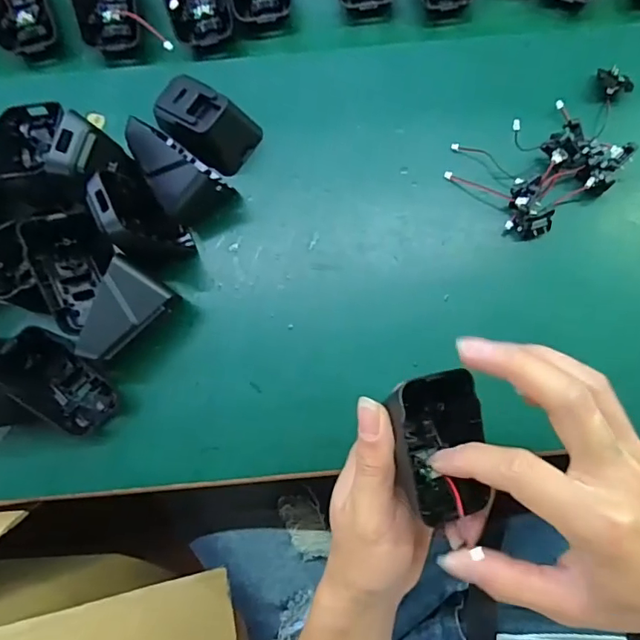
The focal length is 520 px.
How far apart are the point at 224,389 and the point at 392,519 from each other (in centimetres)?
16.3

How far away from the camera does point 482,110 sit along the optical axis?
0.367 m

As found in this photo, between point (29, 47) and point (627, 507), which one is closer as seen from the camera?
point (627, 507)

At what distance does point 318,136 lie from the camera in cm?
38.9

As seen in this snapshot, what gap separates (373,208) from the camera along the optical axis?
0.371m

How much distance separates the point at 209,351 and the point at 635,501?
0.277 m

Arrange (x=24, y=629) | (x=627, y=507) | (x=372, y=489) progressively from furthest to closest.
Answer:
(x=24, y=629), (x=372, y=489), (x=627, y=507)

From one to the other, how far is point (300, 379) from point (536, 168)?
0.218m

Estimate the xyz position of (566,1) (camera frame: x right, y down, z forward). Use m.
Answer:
(0.181, -0.231, 0.379)

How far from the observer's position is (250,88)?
1.320ft

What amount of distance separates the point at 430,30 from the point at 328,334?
0.782ft

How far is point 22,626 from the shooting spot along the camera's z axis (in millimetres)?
319

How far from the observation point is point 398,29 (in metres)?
0.408

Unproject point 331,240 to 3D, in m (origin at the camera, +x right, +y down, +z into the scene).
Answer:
(0.010, -0.054, 0.371)

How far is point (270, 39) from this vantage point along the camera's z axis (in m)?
0.419

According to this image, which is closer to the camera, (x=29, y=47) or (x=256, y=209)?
(x=256, y=209)

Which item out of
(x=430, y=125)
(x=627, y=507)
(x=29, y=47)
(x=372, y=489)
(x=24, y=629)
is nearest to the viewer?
(x=627, y=507)

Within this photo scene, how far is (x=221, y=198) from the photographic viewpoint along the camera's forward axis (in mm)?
388

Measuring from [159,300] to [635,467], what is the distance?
28.7cm

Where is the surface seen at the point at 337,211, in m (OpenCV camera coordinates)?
(0.015, -0.074, 0.375)

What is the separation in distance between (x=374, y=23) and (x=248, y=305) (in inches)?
9.28

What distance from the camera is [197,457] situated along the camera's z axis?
35.8 cm
